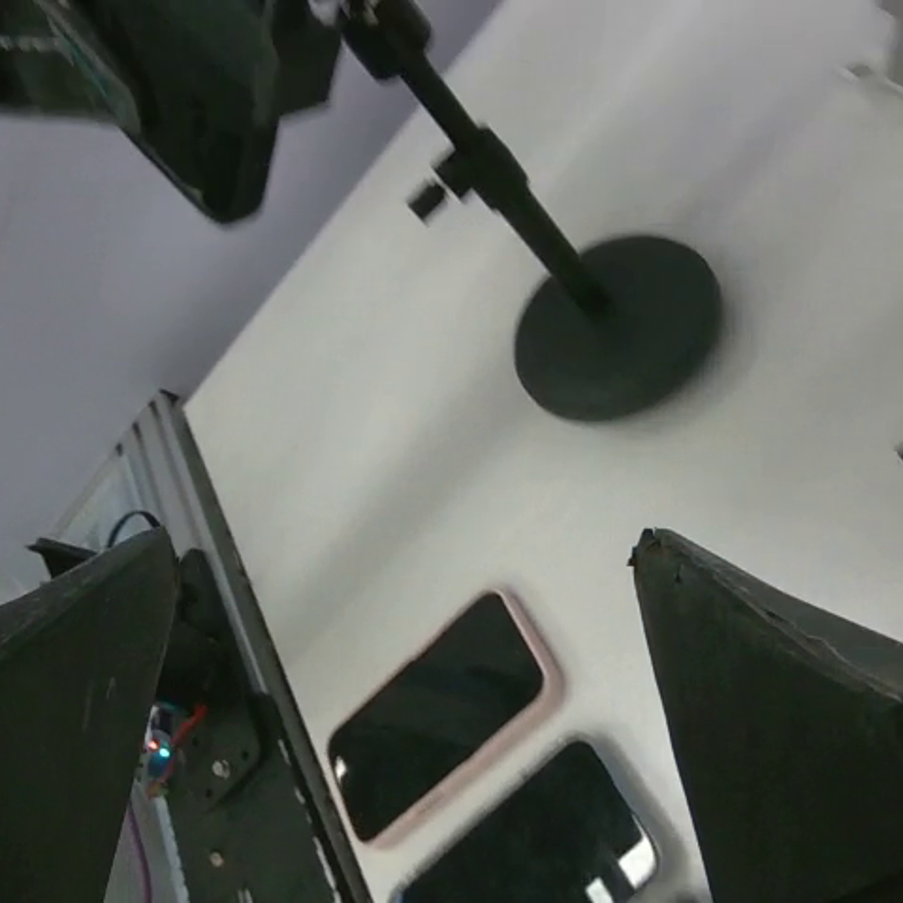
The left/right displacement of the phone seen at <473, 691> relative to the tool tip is 1.3 in right.
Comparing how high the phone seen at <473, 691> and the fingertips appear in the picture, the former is lower.
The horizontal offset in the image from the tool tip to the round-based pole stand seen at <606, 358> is 4.0 in right.
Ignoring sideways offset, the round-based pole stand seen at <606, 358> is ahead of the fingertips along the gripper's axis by 8.8 in.
